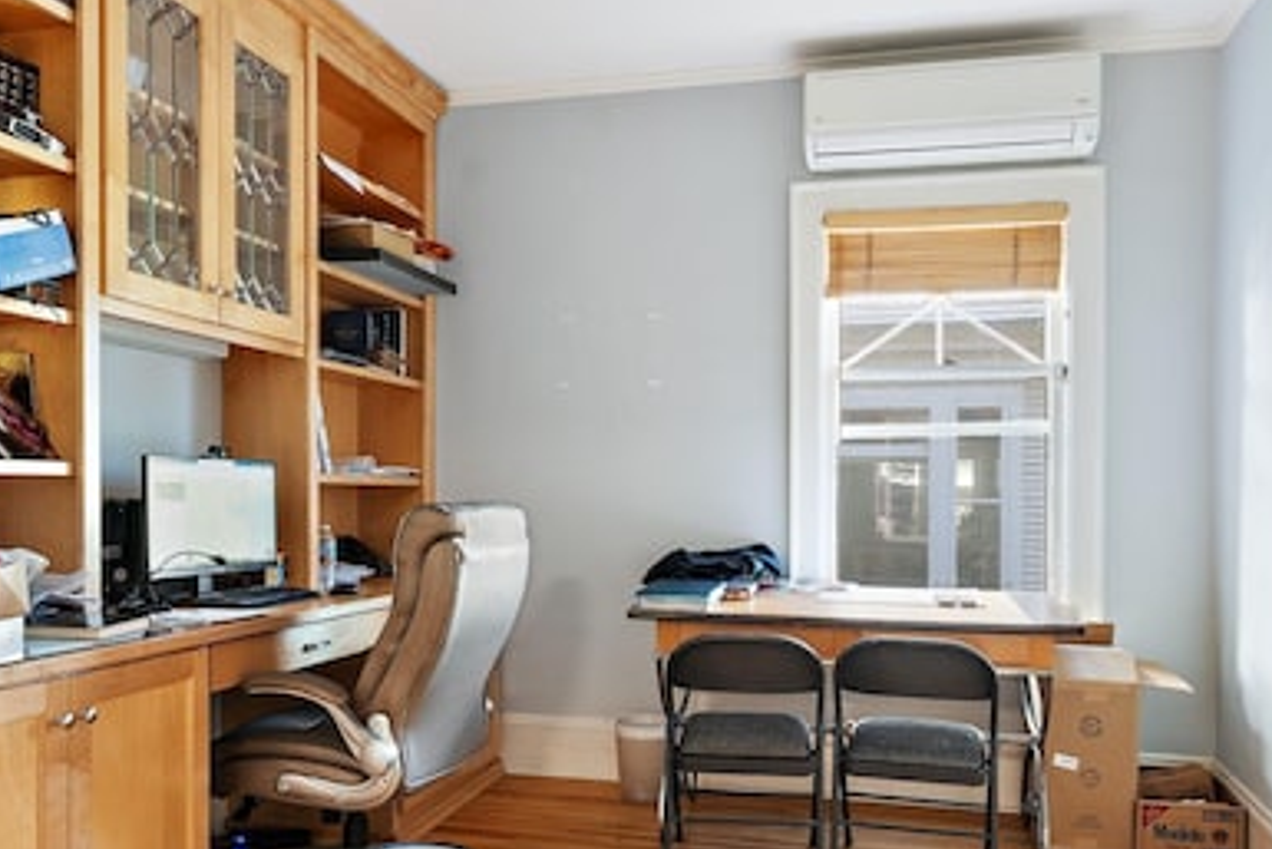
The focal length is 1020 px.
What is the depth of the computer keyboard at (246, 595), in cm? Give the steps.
Endpoints: (188, 604), (316, 591)
Physical size ~ 34.5 cm
Apparent size = sqrt((316 - 188)**2 + (604 - 591)**2) = 129 px
Distance from the camera = focal length * physical size / apparent size = 1020 * 34.5 / 129 = 272.8 cm
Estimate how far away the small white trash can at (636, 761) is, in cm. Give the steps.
Endpoints: (648, 714), (651, 808)
Physical size ~ 33.6 cm
Apparent size = sqrt((651 - 648)**2 + (808 - 714)**2) = 94 px
Distance from the camera = focal length * physical size / apparent size = 1020 * 33.6 / 94 = 364.6 cm
